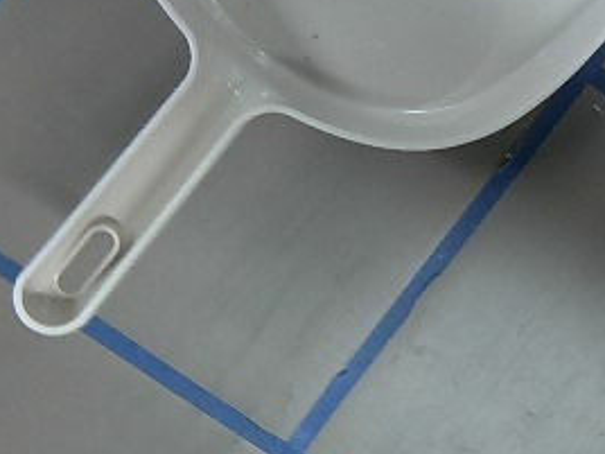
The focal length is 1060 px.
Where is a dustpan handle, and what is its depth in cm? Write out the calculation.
Position in the image: (134, 199)
Opposite edges: (30, 325), (230, 85)
Size in the image = √((230 − 30)² + (325 − 85)²) = 312 px
True size ≈ 12.2 cm
Distance from the camera = focal length × true size / size in the image = 1060 × 12.2 / 312 = 41.4 cm
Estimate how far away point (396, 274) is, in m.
0.512
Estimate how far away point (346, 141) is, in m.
0.498
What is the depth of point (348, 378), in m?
0.519
